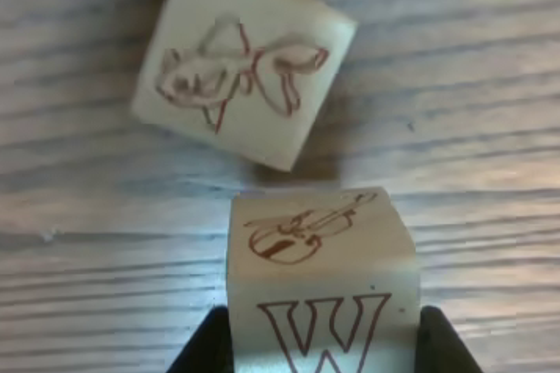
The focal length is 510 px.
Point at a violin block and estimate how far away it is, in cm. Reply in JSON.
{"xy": [323, 271], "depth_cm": 7.4}
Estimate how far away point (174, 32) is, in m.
0.084
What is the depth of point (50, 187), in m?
0.122
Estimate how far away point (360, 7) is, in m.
0.114
